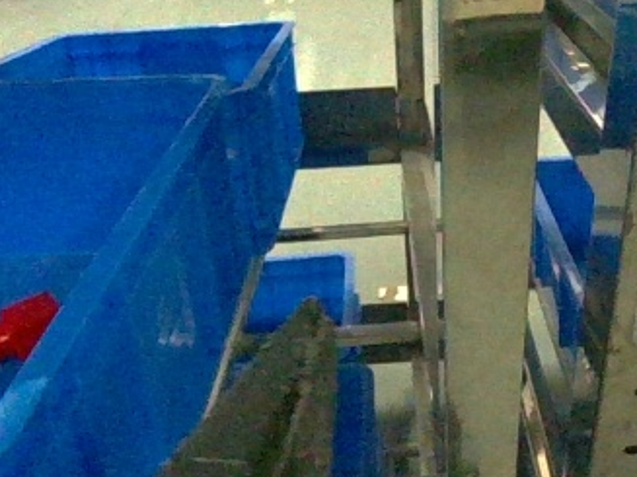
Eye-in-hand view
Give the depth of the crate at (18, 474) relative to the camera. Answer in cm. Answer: Roughly 30.0cm.
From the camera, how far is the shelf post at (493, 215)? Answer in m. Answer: Roughly 0.310m.
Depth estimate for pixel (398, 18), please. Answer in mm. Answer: Roughly 1017mm.
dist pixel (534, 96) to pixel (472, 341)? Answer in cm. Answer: Roughly 11.9cm.
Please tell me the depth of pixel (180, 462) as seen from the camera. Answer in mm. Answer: Roughly 75mm.
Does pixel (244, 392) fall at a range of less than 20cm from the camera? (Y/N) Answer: Y.
